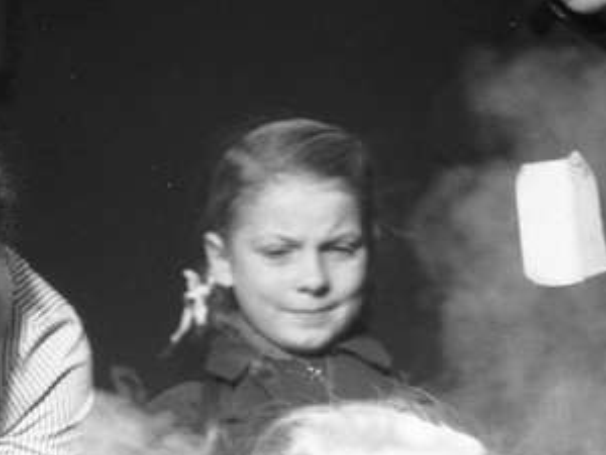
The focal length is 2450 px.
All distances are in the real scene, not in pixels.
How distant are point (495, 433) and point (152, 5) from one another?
2.20ft

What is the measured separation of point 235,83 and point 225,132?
0.06 m

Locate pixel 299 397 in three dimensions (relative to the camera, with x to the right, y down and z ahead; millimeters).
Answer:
(-4, 202, 2914)

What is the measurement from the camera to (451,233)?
2.98 m

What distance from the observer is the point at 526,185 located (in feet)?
9.80

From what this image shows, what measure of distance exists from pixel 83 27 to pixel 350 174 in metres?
0.37

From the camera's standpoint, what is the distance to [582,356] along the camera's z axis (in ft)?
9.81

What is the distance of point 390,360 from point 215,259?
0.24m

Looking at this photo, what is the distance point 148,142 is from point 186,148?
1.9 inches

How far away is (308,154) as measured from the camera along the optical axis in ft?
9.77

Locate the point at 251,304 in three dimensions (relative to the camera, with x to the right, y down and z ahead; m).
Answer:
(-0.06, 0.09, 2.94)

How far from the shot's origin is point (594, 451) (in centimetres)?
299

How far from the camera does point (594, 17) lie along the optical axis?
294 cm

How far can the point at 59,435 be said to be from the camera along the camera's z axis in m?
2.86

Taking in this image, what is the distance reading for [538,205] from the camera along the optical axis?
2.98 metres

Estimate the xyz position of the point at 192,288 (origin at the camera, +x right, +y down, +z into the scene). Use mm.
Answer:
(-133, 73, 2958)

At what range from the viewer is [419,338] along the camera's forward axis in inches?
117

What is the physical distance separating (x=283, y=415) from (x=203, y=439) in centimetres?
10
